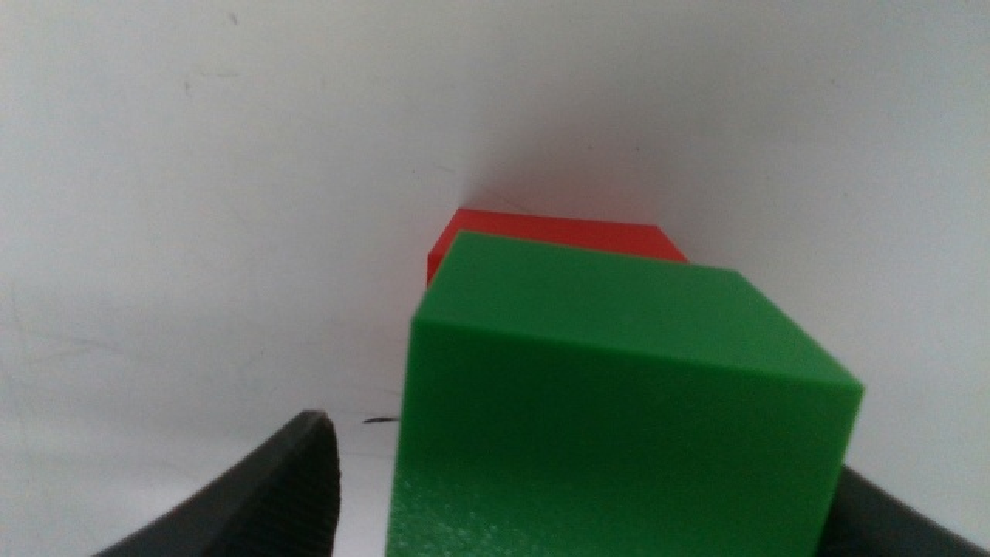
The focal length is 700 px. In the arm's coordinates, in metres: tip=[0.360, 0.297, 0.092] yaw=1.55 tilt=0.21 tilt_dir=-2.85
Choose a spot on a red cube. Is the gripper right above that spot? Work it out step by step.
Red cube: at (588, 234)
Where the gripper would land: (533, 377)
Error right in the picture ≈ 0.012 m
Error up in the picture ≈ 0.036 m
Picture right, in the arm's axes = (cos(yaw), sin(yaw)) = (cos(1.55), sin(1.55)) = (0.021, 1.000)
Picture up, in the arm's axes = (-sin(yaw), cos(yaw)) = (-1.000, 0.021)
Move = error right * picture right + error up * picture up = 0.012 * (0.021, 1.000) + 0.036 * (-1.000, 0.021) = (-0.036, 0.013) m
New position = tip + move = (0.360, 0.297) + (-0.036, 0.013) = (0.324, 0.310) m
Length of the move = sqrt((-0.036)^2 + 0.013^2) = 0.038 m
Lined up (within 0.02 m)? 0.038 >= 0.02, so no
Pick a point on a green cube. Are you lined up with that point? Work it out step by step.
Green cube: at (619, 410)
Where the gripper would land: (533, 377)
Error right in the picture ≈ 0.009 m
Error up in the picture ≈ 0.025 m (measured in the arm's xy plane; from this camera angle, the point appears below the landing spot)
Picture right, in the arm's axes = (cos(yaw), sin(yaw)) = (cos(1.55), sin(1.55)) = (0.021, 1.000)
Picture up, in the arm's axes = (-sin(yaw), cos(yaw)) = (-1.000, 0.021)
Move = error right * picture right + error up * picture up = 0.009 * (0.021, 1.000) + 0.025 * (-1.000, 0.021) = (-0.025, 0.010) m
New position = tip + move = (0.360, 0.297) + (-0.025, 0.010) = (0.335, 0.307) m
Length of the move = sqrt((-0.025)^2 + 0.010^2) = 0.027 m
Lined up (within 0.02 m)? 0.027 >= 0.02, so no
